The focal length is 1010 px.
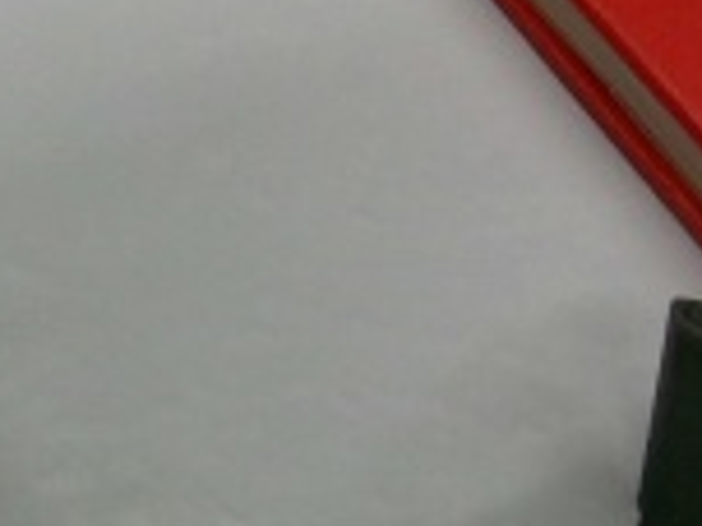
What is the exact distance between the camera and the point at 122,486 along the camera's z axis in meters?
0.100

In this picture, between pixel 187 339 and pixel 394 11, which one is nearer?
pixel 187 339

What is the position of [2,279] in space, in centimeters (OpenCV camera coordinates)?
(-4.0, 0.2, 11.0)

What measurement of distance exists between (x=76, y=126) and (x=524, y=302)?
58 millimetres

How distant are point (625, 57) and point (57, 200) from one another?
6.9 centimetres

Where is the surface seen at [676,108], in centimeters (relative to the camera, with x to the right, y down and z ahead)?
(3.6, -1.7, 12.1)

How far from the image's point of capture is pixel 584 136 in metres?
0.132

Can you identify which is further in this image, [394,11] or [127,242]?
[394,11]

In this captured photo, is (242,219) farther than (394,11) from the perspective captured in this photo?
No

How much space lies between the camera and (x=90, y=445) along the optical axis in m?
0.102

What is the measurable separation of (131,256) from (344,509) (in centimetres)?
3.7

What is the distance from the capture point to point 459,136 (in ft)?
0.426

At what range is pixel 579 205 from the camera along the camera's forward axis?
0.415 feet

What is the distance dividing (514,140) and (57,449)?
6.8 cm

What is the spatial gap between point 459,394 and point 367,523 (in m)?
0.018

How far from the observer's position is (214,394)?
0.350 ft

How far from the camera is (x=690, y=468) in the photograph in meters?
0.088

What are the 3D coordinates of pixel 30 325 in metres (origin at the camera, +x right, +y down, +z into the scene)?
(-0.036, 0.007, 0.108)

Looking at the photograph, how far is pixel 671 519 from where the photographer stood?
0.315 feet

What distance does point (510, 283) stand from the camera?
11.9 cm

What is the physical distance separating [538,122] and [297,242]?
0.036 m
